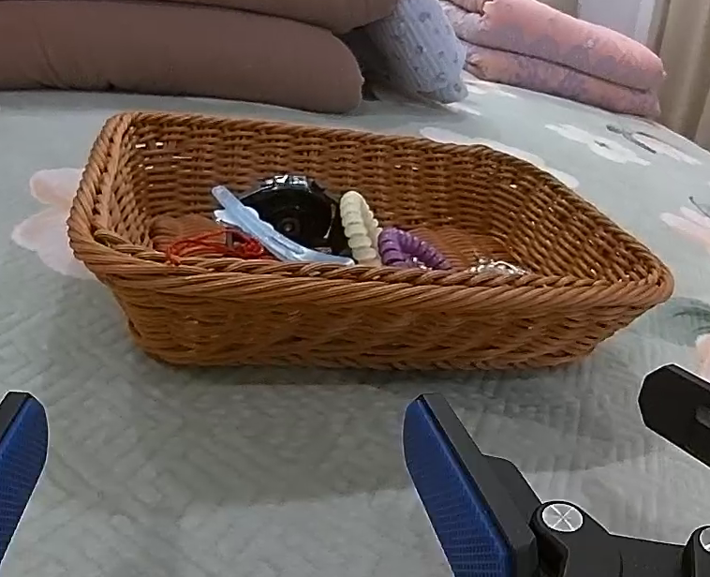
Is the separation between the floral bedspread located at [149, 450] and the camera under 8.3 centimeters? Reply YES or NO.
NO.
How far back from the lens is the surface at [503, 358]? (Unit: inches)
Approx. 10.8 inches.
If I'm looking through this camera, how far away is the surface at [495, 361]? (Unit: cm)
Approx. 27.5 centimeters.
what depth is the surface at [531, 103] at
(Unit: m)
Approx. 1.117 meters.
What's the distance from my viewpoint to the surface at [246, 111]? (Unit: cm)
Approx. 59.6 centimeters.
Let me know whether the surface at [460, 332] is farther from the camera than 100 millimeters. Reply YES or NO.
YES.
